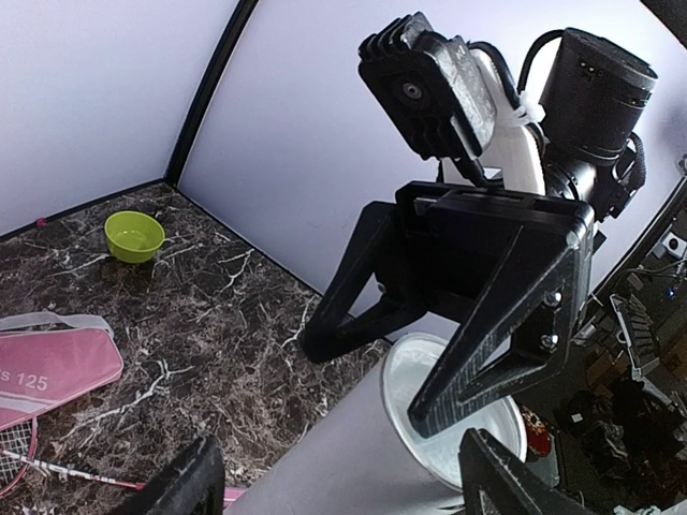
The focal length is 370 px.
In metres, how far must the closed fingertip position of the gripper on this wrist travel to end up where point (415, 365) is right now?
0.054

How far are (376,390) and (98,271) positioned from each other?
58.3 centimetres

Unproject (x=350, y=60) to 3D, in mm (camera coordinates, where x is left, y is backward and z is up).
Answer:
(-32, -680, 405)

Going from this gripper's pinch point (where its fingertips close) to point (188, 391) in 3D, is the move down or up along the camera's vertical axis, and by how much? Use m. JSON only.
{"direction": "down", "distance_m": 0.133}

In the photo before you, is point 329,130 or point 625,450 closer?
point 329,130

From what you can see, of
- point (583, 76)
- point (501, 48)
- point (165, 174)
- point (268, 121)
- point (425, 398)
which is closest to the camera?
point (425, 398)

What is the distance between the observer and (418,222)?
182 mm

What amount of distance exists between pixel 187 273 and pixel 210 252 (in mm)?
95

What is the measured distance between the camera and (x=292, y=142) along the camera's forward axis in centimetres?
78.6

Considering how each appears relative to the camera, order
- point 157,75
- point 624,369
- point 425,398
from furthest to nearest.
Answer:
point 624,369 > point 157,75 > point 425,398

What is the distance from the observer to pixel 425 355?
14.0cm

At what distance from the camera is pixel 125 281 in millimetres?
553

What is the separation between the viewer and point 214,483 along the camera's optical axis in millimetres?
83

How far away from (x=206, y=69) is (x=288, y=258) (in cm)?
50.3

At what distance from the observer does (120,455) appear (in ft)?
1.138

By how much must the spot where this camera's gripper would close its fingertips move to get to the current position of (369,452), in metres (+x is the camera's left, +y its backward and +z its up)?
(-0.009, -0.013, -0.007)

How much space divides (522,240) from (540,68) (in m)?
0.666

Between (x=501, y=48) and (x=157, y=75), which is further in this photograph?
(x=157, y=75)

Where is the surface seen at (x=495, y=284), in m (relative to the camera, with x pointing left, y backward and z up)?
(-0.053, -0.113, -0.009)

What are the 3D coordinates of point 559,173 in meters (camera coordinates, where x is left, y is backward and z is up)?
(-0.124, -0.173, 0.047)

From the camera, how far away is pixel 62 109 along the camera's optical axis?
0.466 m

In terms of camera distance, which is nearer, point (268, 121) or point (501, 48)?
point (501, 48)

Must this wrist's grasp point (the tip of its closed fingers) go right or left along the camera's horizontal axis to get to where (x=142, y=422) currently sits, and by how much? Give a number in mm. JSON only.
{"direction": "left", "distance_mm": 249}

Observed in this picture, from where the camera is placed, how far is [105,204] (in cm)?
66.3

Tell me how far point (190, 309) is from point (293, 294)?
0.240m

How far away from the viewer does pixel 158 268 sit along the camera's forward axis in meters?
0.621

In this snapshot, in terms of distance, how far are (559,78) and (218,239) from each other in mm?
733
